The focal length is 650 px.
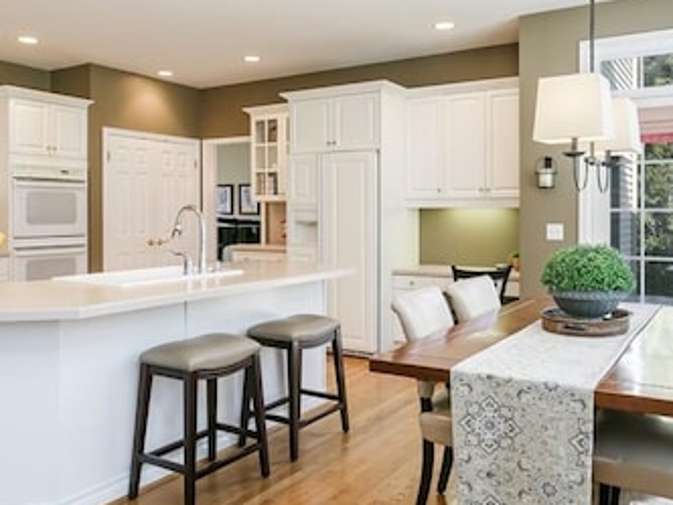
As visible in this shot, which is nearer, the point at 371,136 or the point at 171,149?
the point at 371,136

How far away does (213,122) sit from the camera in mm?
7217

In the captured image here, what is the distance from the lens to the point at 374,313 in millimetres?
5497

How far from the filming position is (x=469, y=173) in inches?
210

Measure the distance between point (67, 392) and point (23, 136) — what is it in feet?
12.4

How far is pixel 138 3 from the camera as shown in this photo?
14.1 feet

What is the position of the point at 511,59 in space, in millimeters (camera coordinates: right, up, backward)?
(1471, 1619, -5333)

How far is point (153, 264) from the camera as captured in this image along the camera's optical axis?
22.0ft

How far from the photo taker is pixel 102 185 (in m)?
6.25

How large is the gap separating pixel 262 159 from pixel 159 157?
3.79 ft

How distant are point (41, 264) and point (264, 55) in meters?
2.72

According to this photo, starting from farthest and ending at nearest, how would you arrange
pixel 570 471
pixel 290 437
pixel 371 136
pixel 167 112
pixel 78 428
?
1. pixel 167 112
2. pixel 371 136
3. pixel 290 437
4. pixel 78 428
5. pixel 570 471

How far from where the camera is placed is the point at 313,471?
315cm

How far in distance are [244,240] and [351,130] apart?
2484 mm

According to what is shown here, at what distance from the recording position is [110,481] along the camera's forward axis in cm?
281

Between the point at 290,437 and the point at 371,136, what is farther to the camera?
the point at 371,136

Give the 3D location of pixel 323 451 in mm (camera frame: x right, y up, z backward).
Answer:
(-66, -1017, -3414)

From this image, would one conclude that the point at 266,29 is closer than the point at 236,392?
No

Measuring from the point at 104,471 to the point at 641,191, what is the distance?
362cm

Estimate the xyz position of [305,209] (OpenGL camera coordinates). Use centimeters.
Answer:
(-28, 40, -588)

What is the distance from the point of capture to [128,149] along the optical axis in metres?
6.47

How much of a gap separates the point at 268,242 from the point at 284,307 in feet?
10.1

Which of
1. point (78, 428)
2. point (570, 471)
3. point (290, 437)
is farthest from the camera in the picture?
point (290, 437)
